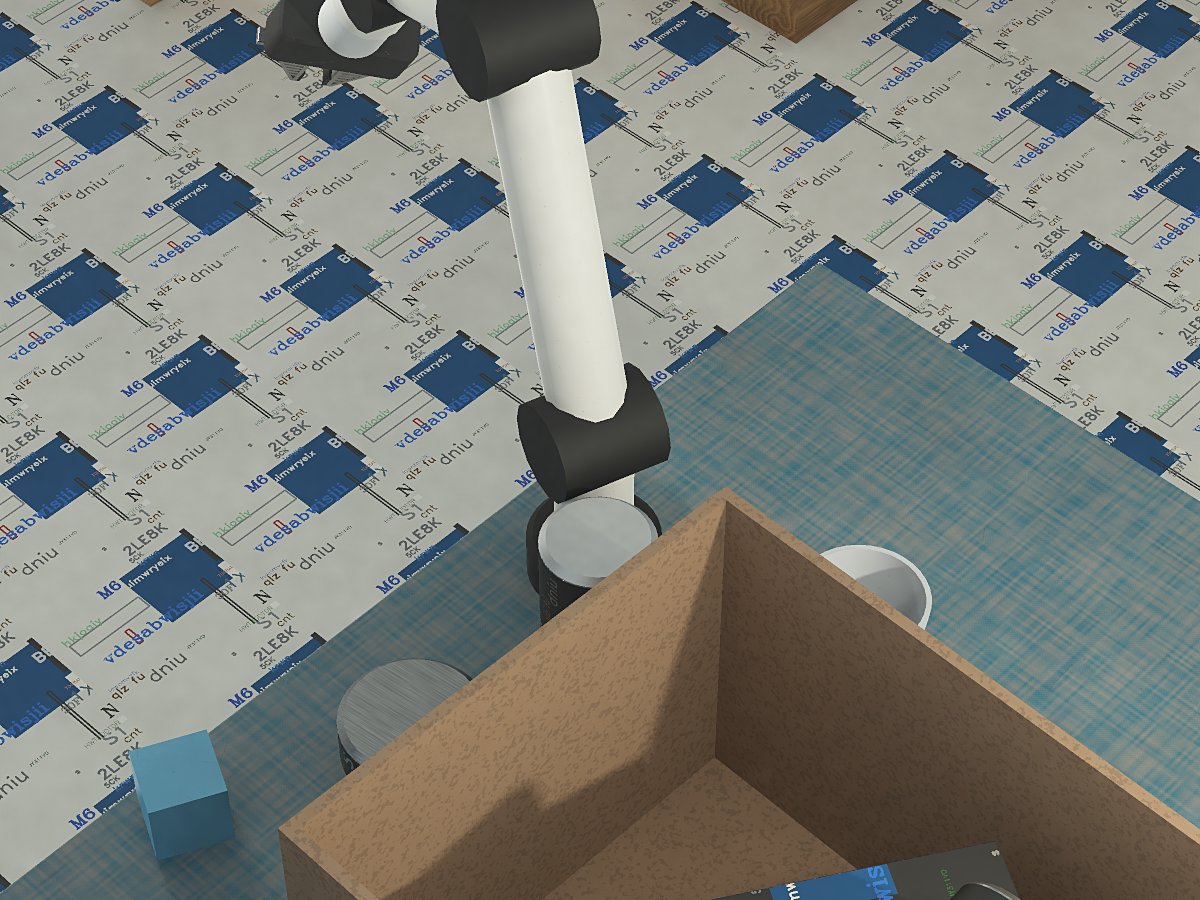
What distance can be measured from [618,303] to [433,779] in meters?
1.40

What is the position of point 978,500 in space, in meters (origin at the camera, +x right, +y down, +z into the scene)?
(0.230, 0.031, 1.782)

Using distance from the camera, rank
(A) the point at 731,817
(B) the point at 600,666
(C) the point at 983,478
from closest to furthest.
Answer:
(B) the point at 600,666
(A) the point at 731,817
(C) the point at 983,478

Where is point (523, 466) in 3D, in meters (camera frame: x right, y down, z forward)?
(-0.069, 0.015, 2.647)

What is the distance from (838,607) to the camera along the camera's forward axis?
1464 millimetres

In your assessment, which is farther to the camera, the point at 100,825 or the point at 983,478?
the point at 983,478

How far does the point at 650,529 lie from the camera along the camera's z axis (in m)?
1.60

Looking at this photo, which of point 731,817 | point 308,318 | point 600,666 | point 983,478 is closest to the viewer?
point 600,666

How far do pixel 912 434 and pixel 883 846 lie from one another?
0.34 metres

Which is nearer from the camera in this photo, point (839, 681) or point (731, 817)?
point (839, 681)

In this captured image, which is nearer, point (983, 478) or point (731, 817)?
point (731, 817)

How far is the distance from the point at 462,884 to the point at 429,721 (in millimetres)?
146

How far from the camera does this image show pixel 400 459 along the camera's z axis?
2653 millimetres

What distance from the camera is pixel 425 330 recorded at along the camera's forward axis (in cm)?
276.5

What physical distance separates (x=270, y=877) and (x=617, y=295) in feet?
4.18

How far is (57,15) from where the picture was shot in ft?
10.12

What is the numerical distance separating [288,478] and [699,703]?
1.10 m

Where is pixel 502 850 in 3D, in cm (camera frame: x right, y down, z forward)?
(-5.0, 20.7, 151.6)

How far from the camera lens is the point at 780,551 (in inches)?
58.11

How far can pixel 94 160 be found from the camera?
2928mm

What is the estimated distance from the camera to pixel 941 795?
58.62 inches

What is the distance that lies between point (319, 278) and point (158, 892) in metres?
1.29

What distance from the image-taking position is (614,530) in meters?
1.60
